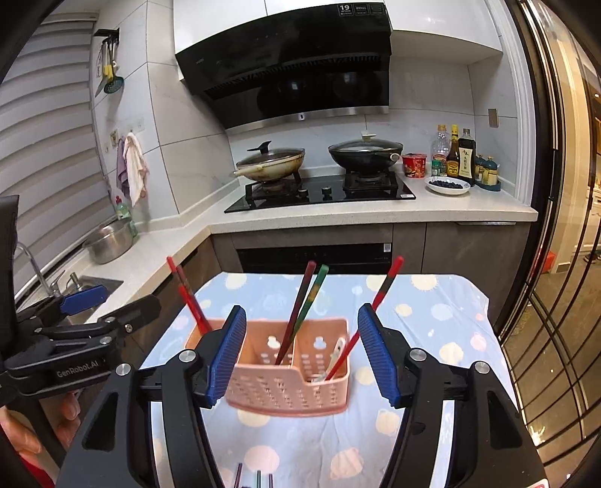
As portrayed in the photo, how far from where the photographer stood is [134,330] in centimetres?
11.1

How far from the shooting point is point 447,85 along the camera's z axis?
81.8 centimetres

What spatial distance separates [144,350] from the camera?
1.673 ft

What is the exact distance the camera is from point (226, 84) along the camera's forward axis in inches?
31.64

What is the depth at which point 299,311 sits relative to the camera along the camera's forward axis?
9.75 inches

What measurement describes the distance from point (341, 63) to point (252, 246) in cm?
85.5

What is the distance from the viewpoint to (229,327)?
100 millimetres

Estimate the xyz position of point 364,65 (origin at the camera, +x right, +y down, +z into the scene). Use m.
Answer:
(0.265, -0.796, 0.727)

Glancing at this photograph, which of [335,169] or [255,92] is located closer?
[255,92]

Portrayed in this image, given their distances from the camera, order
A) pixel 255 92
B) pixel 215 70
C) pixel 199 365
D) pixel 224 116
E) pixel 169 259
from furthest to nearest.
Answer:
pixel 224 116 → pixel 255 92 → pixel 215 70 → pixel 169 259 → pixel 199 365

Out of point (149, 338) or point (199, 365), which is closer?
point (199, 365)

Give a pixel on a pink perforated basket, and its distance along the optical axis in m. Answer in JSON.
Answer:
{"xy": [285, 379], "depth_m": 0.214}

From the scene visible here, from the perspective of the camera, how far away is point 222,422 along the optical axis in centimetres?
26.5

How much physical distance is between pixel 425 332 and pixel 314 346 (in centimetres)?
22.4

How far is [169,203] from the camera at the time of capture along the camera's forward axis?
83.8 cm

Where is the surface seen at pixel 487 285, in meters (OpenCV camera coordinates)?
(0.792, 0.141, 0.757)

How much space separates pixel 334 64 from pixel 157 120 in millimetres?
754

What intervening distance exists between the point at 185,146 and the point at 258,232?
0.541 meters

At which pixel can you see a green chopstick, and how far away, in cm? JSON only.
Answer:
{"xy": [307, 305], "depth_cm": 23.4}
